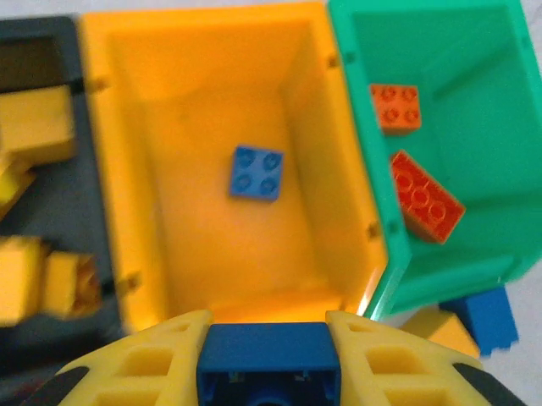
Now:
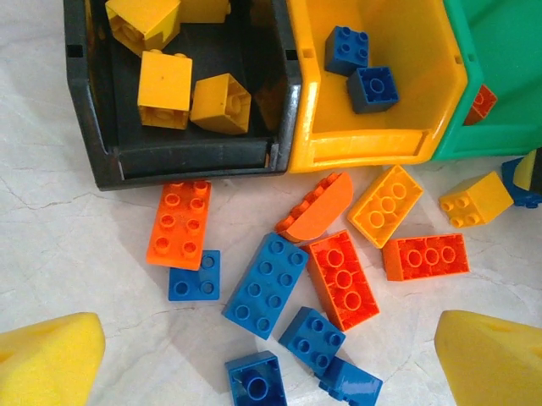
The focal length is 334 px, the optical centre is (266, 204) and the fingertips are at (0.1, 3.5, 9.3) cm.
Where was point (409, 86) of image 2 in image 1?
[323, 231]
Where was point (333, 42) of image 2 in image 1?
[231, 171]
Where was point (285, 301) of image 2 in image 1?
out of view
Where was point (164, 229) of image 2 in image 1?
out of view
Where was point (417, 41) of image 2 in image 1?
[330, 181]
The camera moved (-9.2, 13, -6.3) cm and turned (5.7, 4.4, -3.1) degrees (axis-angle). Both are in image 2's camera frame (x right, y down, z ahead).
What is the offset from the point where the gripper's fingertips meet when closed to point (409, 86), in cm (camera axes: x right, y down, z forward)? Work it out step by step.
Match in image 1: (323, 231)
Lens distortion: small
Without the rotation = (323, 231) rotated by (-5.7, -4.4, 3.1) degrees = (295, 267)
Parallax in y = 267 - 86 = 181 px
Pixels from centre = 267 - 204 = 63 px
Depth = (focal length * move down - pixels from centre * move ahead) / parallax = (334 * 13 - 63 * (-6.3)) / 181 = (4342 - (-396.9)) / 181 = 4738.9 / 181 = 26.2 cm
Right of the camera ~ 11.4 cm
Down from the camera ~ -9.3 cm
Offset = (right, down, depth) - fingertips = (11.4, -9.3, 26.2) - (0.1, 3.5, 9.3) = (11.3, -12.8, 16.9) cm
Between the fingers? no
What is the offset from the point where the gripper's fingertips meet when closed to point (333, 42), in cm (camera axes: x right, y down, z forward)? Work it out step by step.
Match in image 1: (231, 171)
Lens distortion: small
Without the rotation = (231, 171) rotated by (-5.7, -4.4, 3.1) degrees = (206, 202)
Parallax in y = 202 - 42 = 160 px
Pixels from centre = 202 - 204 = -2 px
Depth = (focal length * move down - pixels from centre * move ahead) / parallax = (334 * 13 - (-2) * (-6.3)) / 160 = (4342 - 12.6) / 160 = 4329.4 / 160 = 27.1 cm
Right of the camera ~ 5.5 cm
Down from the camera ~ -13.3 cm
Offset = (right, down, depth) - fingertips = (5.5, -13.3, 27.1) - (0.1, 3.5, 9.3) = (5.4, -16.8, 17.8) cm
Between the fingers? no
